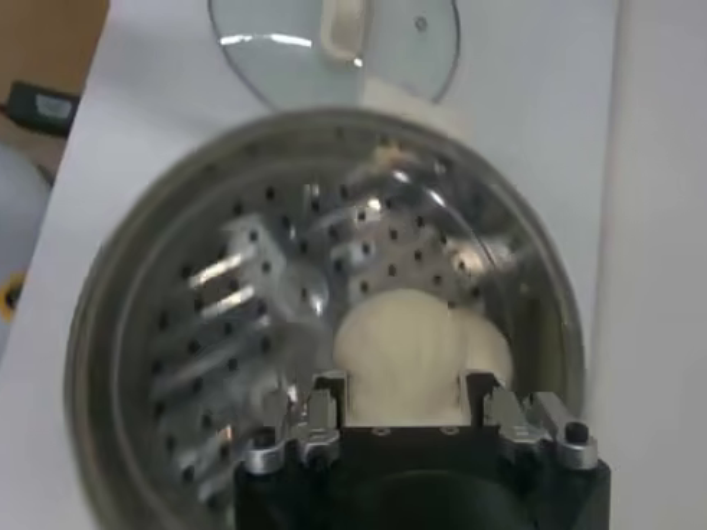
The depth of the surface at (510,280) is 341 millimetres.
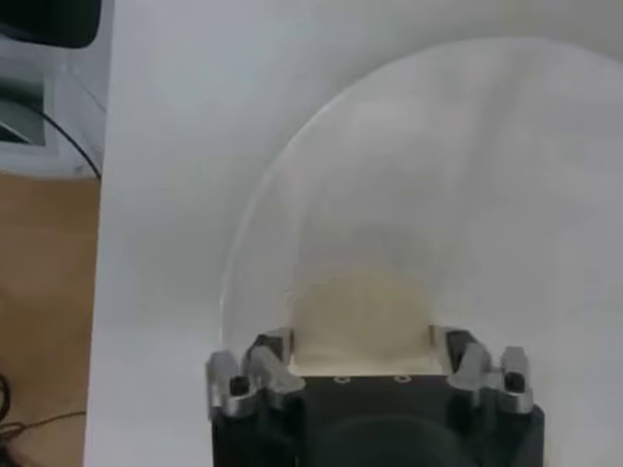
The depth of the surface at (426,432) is 127 millimetres.
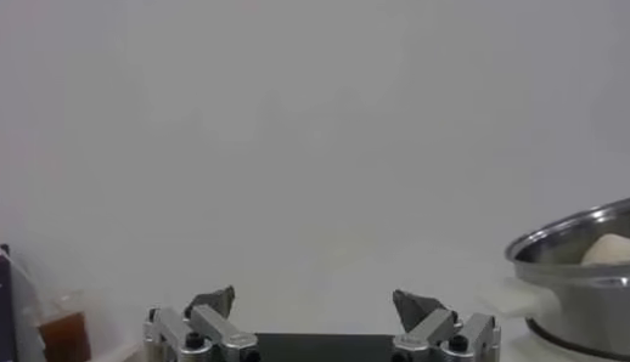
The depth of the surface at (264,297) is 737 millimetres.
